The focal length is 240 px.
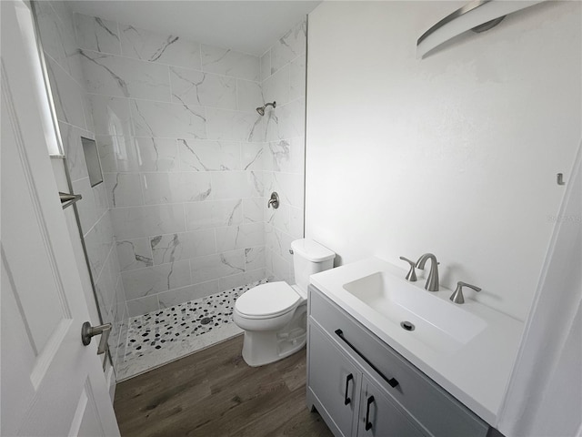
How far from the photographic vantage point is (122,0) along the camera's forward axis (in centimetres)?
150

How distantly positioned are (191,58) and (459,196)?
7.35 ft

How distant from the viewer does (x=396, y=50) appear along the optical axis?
116 centimetres

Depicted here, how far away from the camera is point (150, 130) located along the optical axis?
1982 millimetres

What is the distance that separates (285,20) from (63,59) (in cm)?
140

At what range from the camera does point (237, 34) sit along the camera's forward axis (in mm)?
1885

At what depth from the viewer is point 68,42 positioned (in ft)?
4.74

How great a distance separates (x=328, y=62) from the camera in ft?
5.08

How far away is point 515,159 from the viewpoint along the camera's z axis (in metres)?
0.85

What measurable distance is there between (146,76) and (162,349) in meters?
2.16

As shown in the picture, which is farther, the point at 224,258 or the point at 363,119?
the point at 224,258

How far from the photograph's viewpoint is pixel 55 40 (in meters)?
1.21

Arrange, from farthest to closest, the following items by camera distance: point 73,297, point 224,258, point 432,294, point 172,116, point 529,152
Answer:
point 224,258 > point 172,116 > point 432,294 > point 529,152 > point 73,297

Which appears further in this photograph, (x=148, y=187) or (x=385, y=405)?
(x=148, y=187)

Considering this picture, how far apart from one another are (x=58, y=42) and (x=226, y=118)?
1.17 metres

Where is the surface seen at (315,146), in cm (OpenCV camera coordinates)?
(18, -53, 177)

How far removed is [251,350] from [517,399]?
1.63 m

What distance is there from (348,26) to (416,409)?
182cm

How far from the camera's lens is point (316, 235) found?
191 cm

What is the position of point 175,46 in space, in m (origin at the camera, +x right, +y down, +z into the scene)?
(-0.94, -1.40, 1.95)

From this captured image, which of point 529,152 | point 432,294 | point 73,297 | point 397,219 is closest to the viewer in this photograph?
point 73,297

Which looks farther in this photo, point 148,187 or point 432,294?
point 148,187

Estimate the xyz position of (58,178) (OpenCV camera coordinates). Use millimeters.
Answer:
(-1022, -174, 1052)
